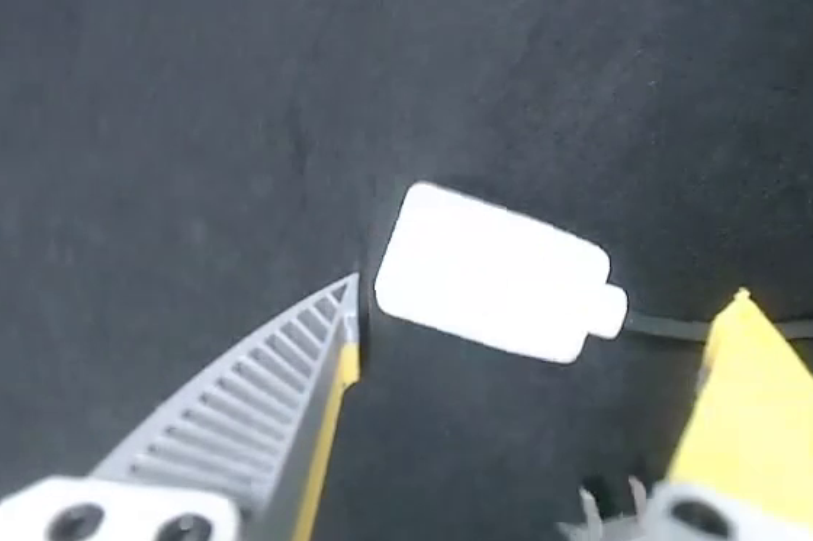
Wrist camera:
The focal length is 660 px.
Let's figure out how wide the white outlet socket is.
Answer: approx. 34 mm
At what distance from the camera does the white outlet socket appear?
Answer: approx. 164 mm
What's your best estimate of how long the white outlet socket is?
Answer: approx. 61 mm
